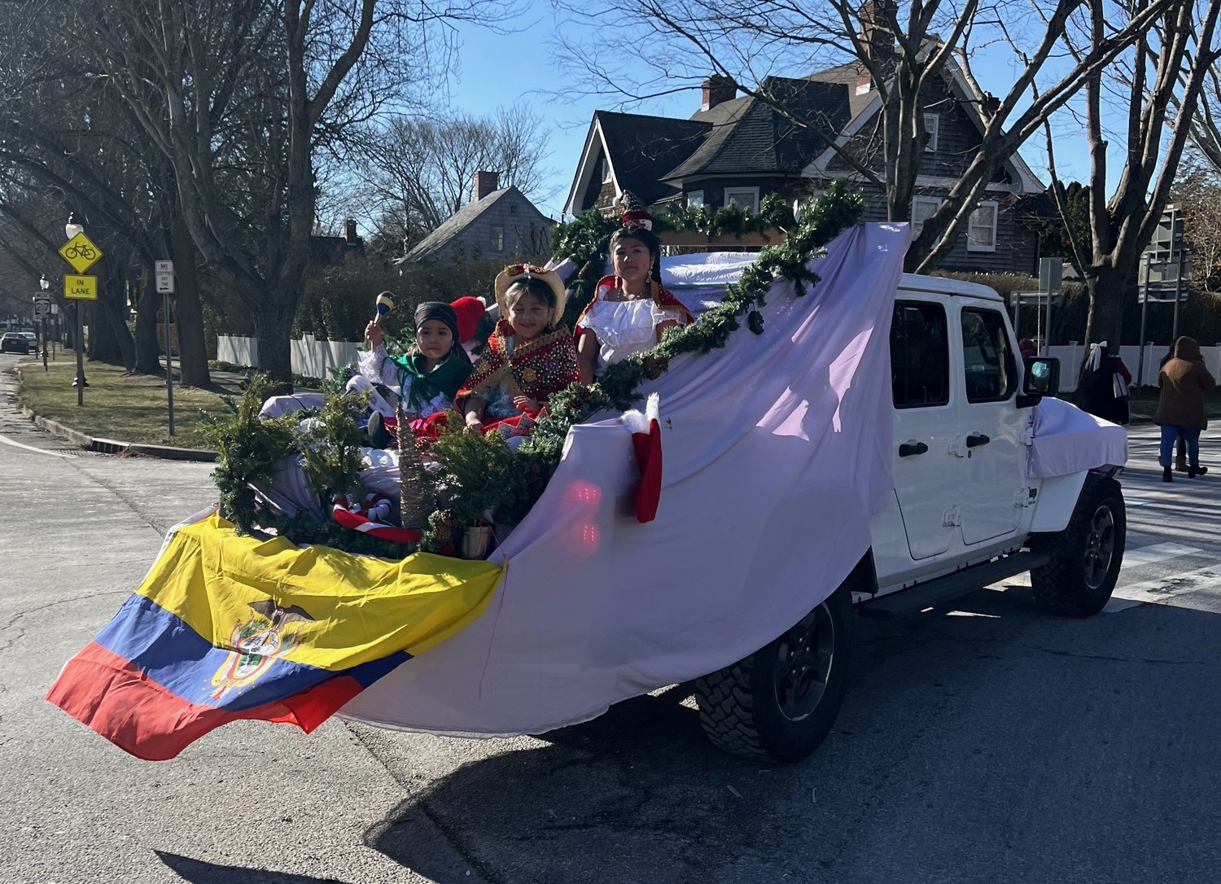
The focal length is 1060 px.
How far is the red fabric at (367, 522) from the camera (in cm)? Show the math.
Edge pixels: (335, 503), (417, 542)
Actual size ≈ 30.7 cm
Size in pixels = √((417 − 335)² + (542 − 503)²) = 91 px
Depth = focal length × actual size ÷ size in pixels = 1060 × 30.7 ÷ 91 = 357.6 cm
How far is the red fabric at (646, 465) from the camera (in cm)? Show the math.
Edge pixels: (650, 421), (654, 518)
Actual size ≈ 31.9 cm
Size in pixels = √((654 − 650)² + (518 − 421)²) = 97 px
Depth = focal length × actual size ÷ size in pixels = 1060 × 31.9 ÷ 97 = 348.6 cm
